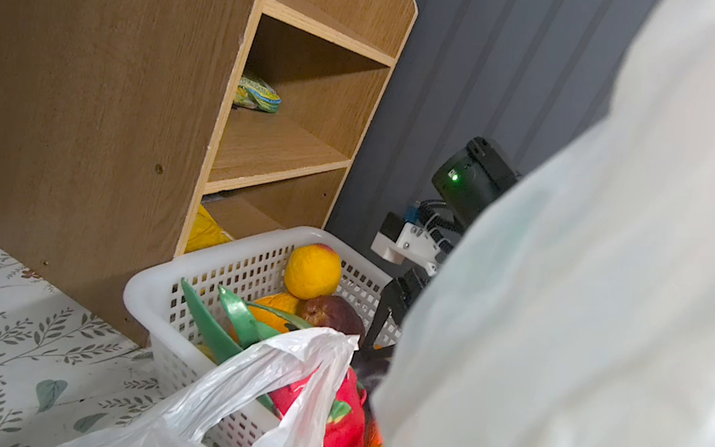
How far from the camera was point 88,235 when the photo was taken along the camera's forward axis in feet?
1.513

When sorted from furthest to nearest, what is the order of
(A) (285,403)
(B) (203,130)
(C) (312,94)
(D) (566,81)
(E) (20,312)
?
1. (C) (312,94)
2. (D) (566,81)
3. (E) (20,312)
4. (B) (203,130)
5. (A) (285,403)

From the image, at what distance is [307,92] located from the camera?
0.687m

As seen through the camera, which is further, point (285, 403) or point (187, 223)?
point (187, 223)

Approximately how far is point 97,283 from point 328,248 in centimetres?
22.3

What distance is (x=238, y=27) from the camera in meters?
0.357

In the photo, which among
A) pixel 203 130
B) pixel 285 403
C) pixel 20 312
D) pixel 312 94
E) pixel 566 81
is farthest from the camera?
pixel 312 94

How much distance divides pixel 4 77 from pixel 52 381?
0.251 meters

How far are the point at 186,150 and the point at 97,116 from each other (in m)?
0.087

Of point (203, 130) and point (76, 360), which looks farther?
point (76, 360)

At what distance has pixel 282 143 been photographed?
599 millimetres

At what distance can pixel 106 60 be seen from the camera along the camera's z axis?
0.412m

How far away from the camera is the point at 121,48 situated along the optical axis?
0.404 m

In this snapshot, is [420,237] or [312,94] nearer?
[420,237]

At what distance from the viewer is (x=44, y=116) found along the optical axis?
45.1 centimetres

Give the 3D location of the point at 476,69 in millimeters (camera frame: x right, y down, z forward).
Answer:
(180, -211, 625)

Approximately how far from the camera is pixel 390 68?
630 millimetres

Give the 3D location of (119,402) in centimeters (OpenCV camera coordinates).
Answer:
(-19.8, 14.6, 40.8)

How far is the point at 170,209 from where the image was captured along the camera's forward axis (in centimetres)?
41.7

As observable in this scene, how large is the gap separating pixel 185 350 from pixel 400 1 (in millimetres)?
491

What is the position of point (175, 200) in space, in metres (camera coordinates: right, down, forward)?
(-0.149, -0.016, 0.412)

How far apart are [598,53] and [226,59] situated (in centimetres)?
47.5

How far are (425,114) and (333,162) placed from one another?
0.163 m
